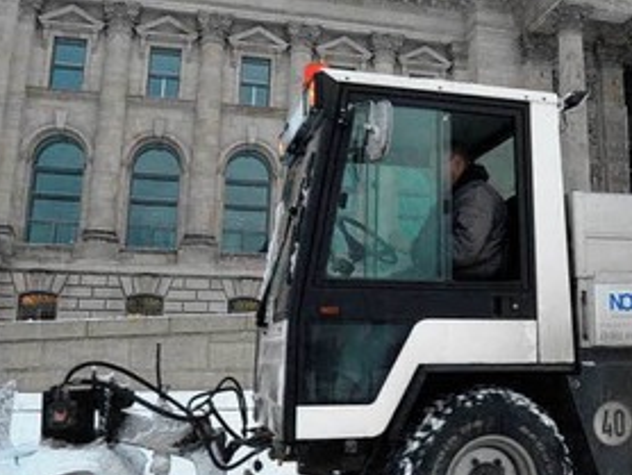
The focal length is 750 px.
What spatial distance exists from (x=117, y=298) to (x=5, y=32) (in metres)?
9.69

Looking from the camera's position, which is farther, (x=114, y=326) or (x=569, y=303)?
(x=114, y=326)

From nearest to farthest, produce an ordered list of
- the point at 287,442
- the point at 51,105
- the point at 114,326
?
1. the point at 287,442
2. the point at 114,326
3. the point at 51,105

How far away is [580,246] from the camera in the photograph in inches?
212

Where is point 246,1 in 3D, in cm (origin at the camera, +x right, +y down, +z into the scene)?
(-259, -884, 2727)

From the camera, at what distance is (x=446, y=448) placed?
16.2 feet

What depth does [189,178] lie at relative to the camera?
26359mm

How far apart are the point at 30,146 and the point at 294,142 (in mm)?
22104

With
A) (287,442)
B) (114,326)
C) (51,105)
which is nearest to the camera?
(287,442)

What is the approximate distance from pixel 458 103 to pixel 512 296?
139cm

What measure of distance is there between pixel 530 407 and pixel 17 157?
2335 centimetres

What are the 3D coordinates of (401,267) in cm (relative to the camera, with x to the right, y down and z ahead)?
(57, 18, 503)

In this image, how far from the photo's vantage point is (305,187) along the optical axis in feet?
16.6

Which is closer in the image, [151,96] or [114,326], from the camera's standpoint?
[114,326]

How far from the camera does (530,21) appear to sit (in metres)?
27.7

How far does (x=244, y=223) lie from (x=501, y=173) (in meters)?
21.8

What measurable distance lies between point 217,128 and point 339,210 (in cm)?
2227

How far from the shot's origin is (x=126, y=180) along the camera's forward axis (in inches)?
1027

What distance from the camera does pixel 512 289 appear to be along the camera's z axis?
522cm

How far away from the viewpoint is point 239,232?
26.8 meters

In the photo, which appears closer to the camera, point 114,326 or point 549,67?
point 114,326

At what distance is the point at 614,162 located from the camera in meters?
29.1

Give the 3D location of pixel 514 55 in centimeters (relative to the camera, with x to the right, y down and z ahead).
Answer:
(775, -708, 2847)
